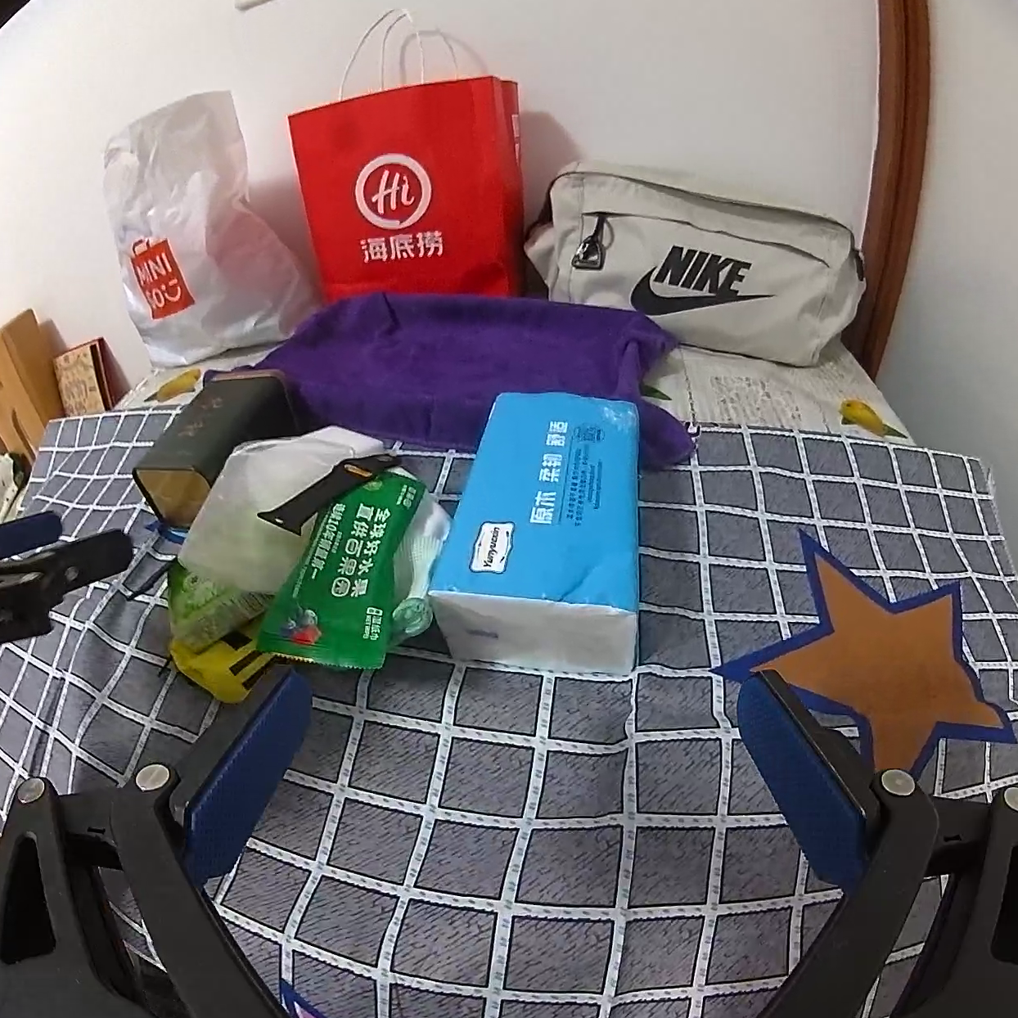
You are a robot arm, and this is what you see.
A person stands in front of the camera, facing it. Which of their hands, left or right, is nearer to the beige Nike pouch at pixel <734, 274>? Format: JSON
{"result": "left"}
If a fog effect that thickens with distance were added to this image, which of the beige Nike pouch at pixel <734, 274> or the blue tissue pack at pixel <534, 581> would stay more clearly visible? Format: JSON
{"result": "the blue tissue pack"}
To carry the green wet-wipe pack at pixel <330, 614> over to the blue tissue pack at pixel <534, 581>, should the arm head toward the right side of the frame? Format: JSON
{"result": "yes"}
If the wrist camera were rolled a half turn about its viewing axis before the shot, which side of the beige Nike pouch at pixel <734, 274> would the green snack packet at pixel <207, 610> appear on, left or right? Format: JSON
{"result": "right"}
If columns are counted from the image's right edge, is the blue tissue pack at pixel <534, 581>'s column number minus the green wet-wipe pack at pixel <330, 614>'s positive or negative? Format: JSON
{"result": "negative"}
